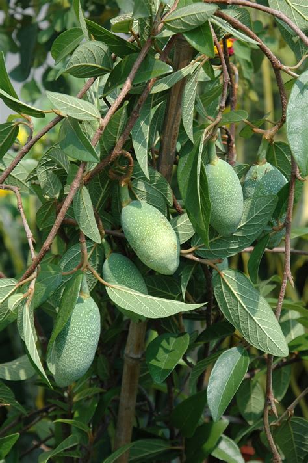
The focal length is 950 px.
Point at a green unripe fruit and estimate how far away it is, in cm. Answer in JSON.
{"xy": [77, 343], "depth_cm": 65.3}
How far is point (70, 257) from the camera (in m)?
0.717
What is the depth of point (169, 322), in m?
0.834
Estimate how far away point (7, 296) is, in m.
0.649
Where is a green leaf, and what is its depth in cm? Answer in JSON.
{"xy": [198, 196], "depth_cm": 63.7}
